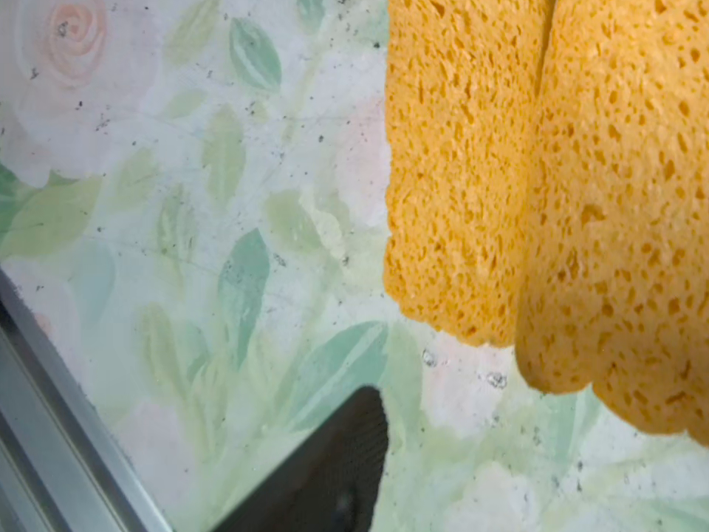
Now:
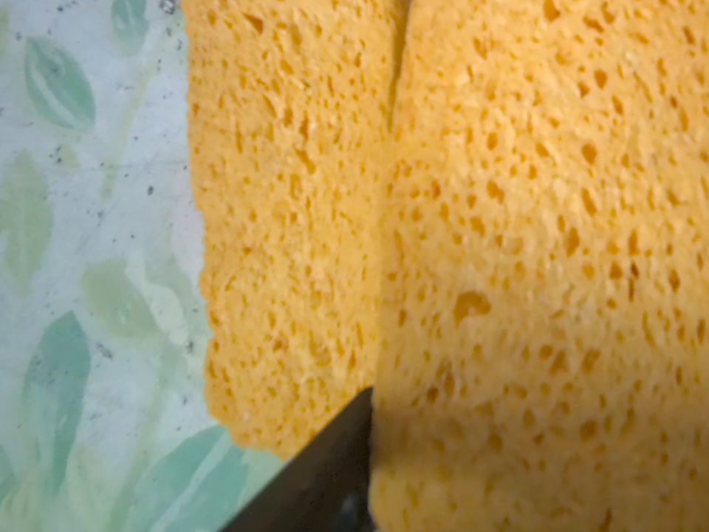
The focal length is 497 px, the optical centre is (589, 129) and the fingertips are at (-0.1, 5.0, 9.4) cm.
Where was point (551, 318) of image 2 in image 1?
[651, 225]
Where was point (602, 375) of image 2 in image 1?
[687, 267]
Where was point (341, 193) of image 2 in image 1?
[494, 139]
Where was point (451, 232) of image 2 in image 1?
[581, 160]
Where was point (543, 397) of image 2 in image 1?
[643, 280]
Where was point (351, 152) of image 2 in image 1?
[503, 109]
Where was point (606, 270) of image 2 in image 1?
[693, 192]
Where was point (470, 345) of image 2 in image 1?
[591, 241]
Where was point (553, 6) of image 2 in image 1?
[661, 2]
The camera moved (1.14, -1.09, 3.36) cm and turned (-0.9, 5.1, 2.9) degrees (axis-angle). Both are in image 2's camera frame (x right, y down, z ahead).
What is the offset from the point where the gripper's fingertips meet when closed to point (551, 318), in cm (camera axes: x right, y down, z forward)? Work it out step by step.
Match in image 1: (651, 225)
Lens distortion: small
Without the rotation = (651, 225) rotated by (0.9, -5.1, -2.9) degrees = (611, 214)
Disparity in y = 214 - 318 = -104 px
Pixels from centre = 214 - 129 = 85 px
Depth = (focal length * move down - pixels from centre * move ahead) / disparity = (497 * (-1.09) - 85 * 3.36) / (-104) = (-541.73 - 285.6) / (-104) = -827.33 / (-104) = 8.0 cm
Right of the camera: about -0.6 cm
Down from the camera: about 2.8 cm
From the fingertips = (right, down, depth) - fingertips = (-0.6, 2.8, 8.0) - (-0.1, 5.0, 9.4) = (-0.5, -2.2, -1.4) cm
If I closed now, would that point be between the fingertips? no
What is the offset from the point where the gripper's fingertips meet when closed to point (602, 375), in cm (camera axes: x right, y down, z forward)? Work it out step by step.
Match in image 1: (687, 267)
Lens distortion: small
Without the rotation = (687, 267) rotated by (0.9, -5.1, -2.9) degrees = (648, 253)
Disparity in y = 253 - 375 = -122 px
Pixels from centre = 253 - 129 = 124 px
Depth = (focal length * move down - pixels from centre * move ahead) / disparity = (497 * (-1.09) - 124 * 3.36) / (-122) = (-541.73 - 416.64) / (-122) = -958.37 / (-122) = 7.9 cm
Right of the camera: about 0.2 cm
Down from the camera: about 3.6 cm
From the fingertips = (right, down, depth) - fingertips = (0.2, 3.6, 7.9) - (-0.1, 5.0, 9.4) = (0.3, -1.4, -1.5) cm
If I closed now, would that point be between the fingertips? no
